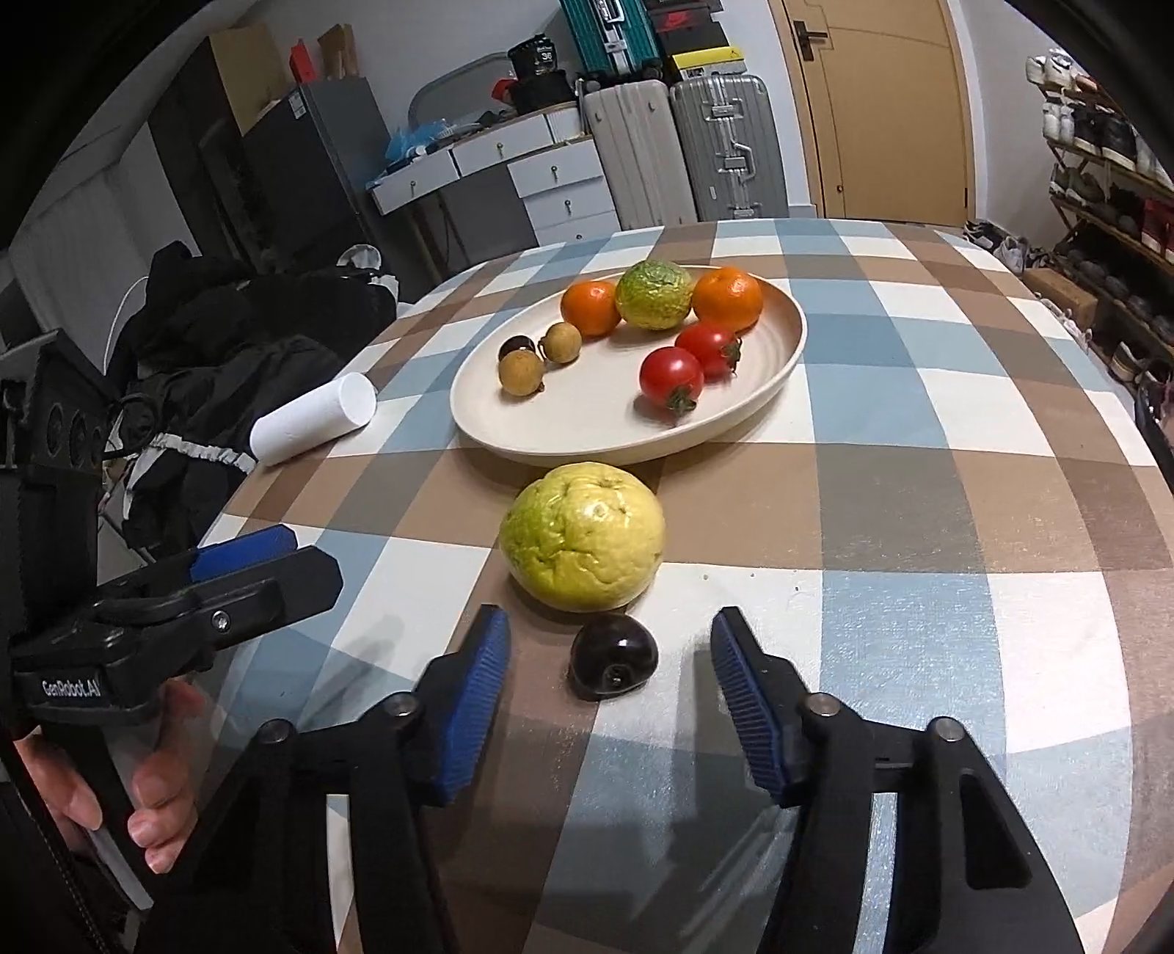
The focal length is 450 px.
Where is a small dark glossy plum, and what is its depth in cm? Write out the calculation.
Position in the image: (613, 656)
Edge pixels: (569, 657), (658, 657)
Span in pixels = 658 − 569 = 89 px
True span ≈ 2.7 cm
Distance = focal length × true span / span in pixels = 450 × 2.7 / 89 = 13.7 cm
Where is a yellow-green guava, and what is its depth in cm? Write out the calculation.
Position in the image: (584, 539)
Edge pixels: (514, 502), (655, 573)
Span in pixels = √((655 − 514)² + (573 − 502)²) = 158 px
True span ≈ 5.1 cm
Distance = focal length × true span / span in pixels = 450 × 5.1 / 158 = 14.5 cm
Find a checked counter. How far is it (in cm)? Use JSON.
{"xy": [954, 513], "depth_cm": 14.3}
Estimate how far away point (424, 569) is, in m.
0.20
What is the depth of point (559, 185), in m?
1.50
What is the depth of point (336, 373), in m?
0.61
